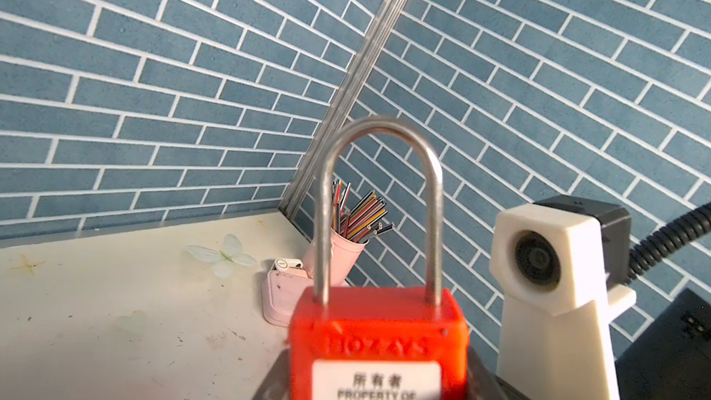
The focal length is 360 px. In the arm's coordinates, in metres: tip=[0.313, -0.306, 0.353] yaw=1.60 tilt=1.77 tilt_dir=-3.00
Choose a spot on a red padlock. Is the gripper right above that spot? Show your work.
Red padlock: pixel (377, 344)
Spot straight below the gripper: (369, 364)
Offset right in the picture ≈ -0.007 m, after correcting for the viewing angle (in raw pixels, the point is right of the landing spot)
Offset up in the picture ≈ -0.014 m, after correcting for the viewing angle (in raw pixels, the point is above the landing spot)
Picture right, in the arm's axes = (cos(yaw), sin(yaw)) = (cos(1.60), sin(1.60)) = (-0.029, 1.000)
Picture up, in the arm's axes = (-sin(yaw), cos(yaw)) = (-1.000, -0.029)
Move = offset right × picture right + offset up × picture up = -0.007 × (-0.029, 1.000) + (-0.014) × (-1.000, -0.029) = (0.014, -0.007) m
New position = tip + move = (0.313, -0.306) + (0.014, -0.007) = (0.327, -0.313) m
Distance to move = √(0.014² + (-0.007)²) = 0.016 m
Lined up (within 0.02 m)? 0.016 < 0.02, so yes
